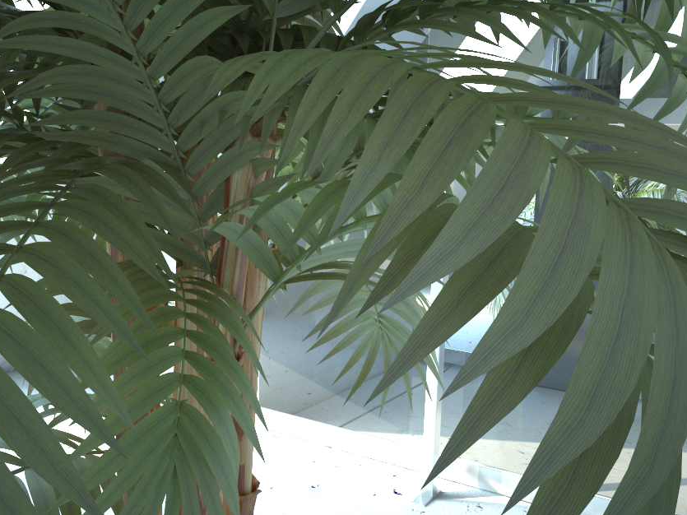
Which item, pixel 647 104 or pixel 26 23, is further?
pixel 647 104

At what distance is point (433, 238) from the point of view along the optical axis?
25 centimetres

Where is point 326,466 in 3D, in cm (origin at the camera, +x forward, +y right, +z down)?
(186, -4, 53)

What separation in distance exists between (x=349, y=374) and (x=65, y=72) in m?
1.58

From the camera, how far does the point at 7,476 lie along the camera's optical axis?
0.29m

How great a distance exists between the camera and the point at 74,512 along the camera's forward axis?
19.3 inches

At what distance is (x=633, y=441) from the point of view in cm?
157

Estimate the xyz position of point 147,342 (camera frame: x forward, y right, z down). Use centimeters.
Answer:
(42, -11, 5)

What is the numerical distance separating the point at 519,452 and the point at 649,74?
34.9 inches

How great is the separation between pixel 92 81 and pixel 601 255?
316 mm

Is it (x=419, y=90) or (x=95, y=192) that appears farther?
(x=95, y=192)

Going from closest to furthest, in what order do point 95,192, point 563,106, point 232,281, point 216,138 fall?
1. point 563,106
2. point 95,192
3. point 216,138
4. point 232,281

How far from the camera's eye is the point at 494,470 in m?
1.74

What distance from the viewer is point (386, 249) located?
0.88ft

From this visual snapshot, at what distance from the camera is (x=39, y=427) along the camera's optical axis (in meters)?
0.31

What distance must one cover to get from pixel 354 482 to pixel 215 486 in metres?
1.44

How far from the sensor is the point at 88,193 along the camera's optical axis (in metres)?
0.45

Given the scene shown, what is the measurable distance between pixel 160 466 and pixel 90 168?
8.1 inches

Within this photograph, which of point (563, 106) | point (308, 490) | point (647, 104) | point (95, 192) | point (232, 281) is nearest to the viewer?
point (563, 106)

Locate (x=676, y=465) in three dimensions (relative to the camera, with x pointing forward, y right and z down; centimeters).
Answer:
(19, 9, 5)

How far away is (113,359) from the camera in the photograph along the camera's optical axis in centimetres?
41

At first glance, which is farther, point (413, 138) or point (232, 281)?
point (232, 281)

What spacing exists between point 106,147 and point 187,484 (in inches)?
8.9
